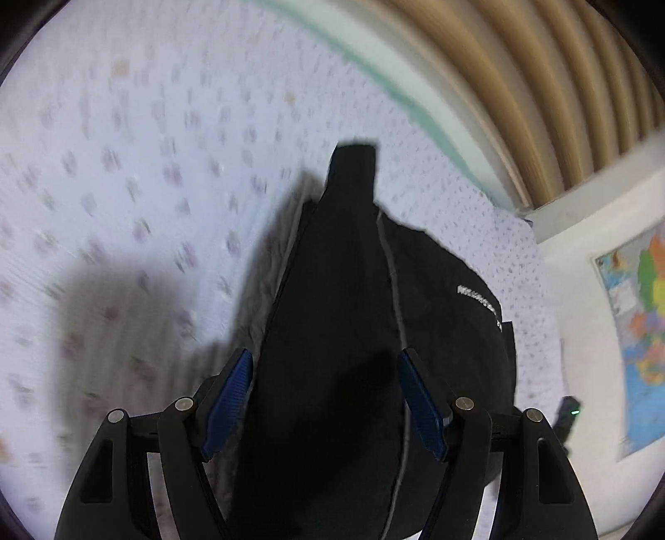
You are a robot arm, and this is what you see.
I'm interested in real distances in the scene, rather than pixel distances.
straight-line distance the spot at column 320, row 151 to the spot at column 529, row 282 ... 81.9 centimetres
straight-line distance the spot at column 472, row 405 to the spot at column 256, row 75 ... 38.9 centimetres
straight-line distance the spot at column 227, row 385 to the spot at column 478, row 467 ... 8.5 centimetres
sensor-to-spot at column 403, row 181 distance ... 41.4 centimetres
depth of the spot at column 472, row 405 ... 6.9 centimetres
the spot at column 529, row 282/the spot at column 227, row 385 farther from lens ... the spot at column 529, row 282
